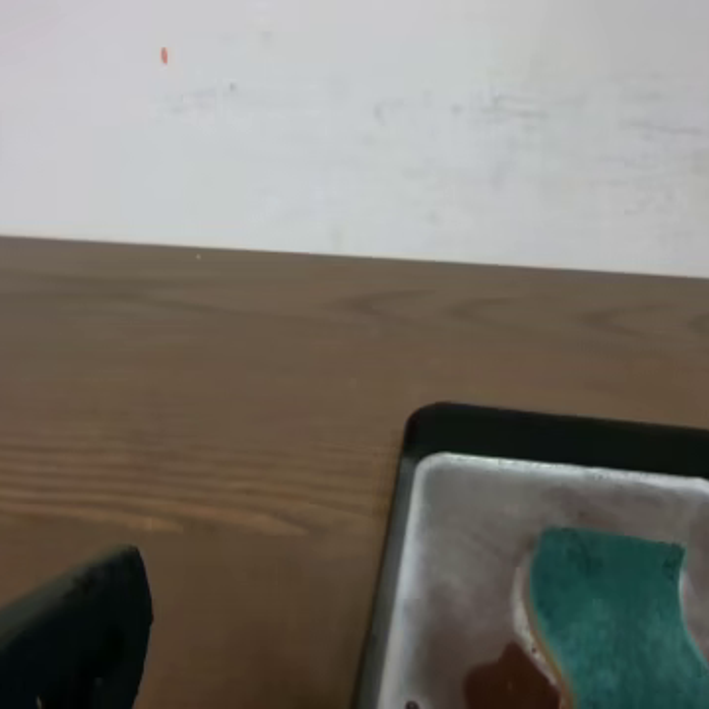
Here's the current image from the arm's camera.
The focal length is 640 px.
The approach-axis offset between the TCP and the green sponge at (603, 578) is 141 mm.
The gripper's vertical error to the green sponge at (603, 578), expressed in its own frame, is 141 mm down.
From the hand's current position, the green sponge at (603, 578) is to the right.
